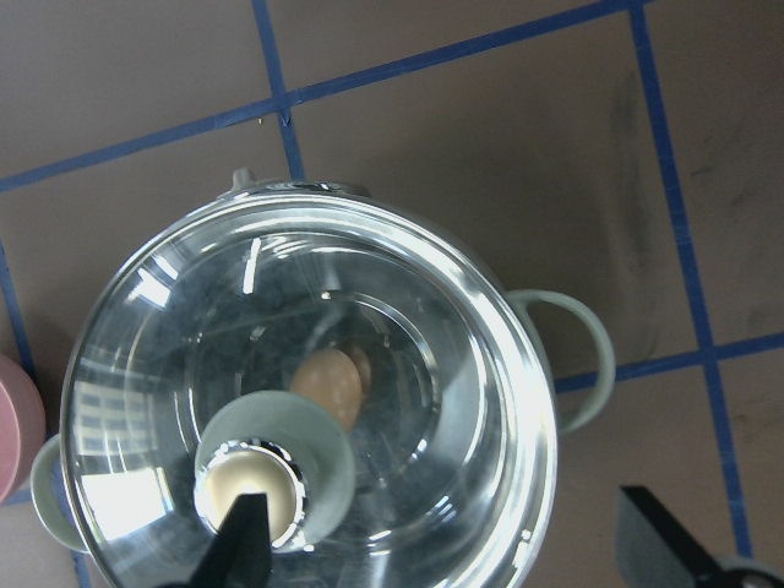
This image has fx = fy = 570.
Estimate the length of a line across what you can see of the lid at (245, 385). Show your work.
Physical size ≈ 23.3 cm
Opposite edges: (65, 385), (546, 385)
Size in pixels = 546 - 65 = 481 px
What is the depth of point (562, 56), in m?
0.372
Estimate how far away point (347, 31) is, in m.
0.387
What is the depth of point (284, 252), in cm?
31.3
